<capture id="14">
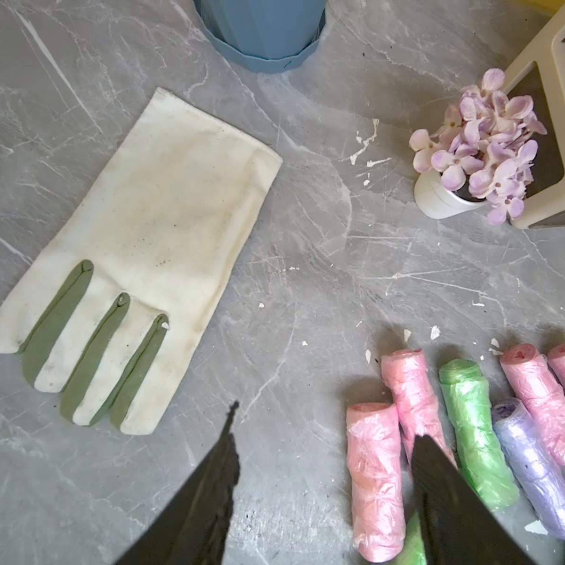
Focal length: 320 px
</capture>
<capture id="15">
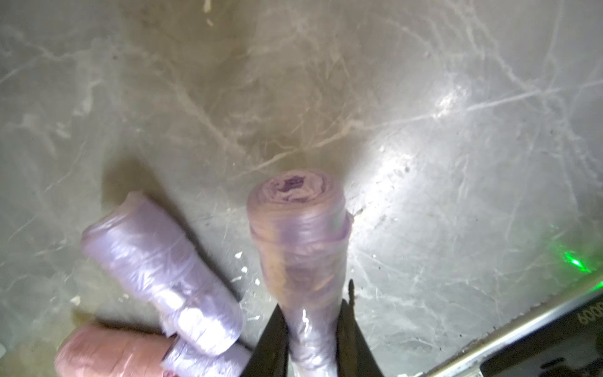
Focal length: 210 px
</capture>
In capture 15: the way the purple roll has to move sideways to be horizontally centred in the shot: right.
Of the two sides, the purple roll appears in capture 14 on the right.
